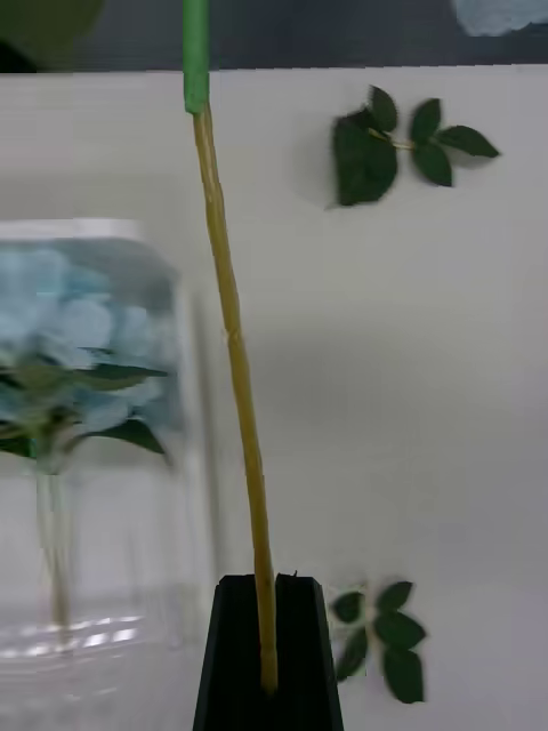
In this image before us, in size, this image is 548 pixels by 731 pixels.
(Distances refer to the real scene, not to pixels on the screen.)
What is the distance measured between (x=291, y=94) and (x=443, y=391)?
333 millimetres

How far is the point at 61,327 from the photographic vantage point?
13.54 inches

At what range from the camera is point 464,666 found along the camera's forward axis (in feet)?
1.467

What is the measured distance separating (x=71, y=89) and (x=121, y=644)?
1.660ft

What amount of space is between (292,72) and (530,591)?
0.581m

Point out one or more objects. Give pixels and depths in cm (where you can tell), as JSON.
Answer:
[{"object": "matt cream table", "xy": [412, 377], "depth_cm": 44.8}, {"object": "pale blue flower", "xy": [69, 344]}]

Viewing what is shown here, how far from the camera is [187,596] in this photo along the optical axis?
15.80 inches

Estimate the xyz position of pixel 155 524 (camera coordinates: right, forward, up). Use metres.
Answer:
(-0.104, 0.402, -0.144)

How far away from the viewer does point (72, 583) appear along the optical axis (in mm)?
389

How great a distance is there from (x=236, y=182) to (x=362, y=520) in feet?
1.148

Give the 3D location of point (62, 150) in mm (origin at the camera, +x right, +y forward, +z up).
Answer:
(-193, 408, 199)

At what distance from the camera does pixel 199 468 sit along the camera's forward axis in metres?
0.390

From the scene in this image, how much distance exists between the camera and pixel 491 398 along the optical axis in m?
0.459

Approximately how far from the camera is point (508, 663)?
17.88 inches

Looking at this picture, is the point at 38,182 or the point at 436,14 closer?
the point at 38,182

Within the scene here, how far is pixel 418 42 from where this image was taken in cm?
123.6

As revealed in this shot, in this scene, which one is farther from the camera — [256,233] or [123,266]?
[256,233]
